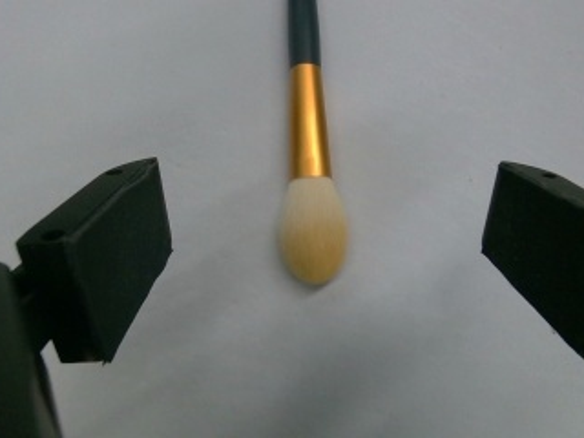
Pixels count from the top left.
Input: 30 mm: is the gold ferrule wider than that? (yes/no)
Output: No.
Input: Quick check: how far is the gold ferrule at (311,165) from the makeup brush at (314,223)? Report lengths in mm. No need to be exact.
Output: Roughly 23 mm.
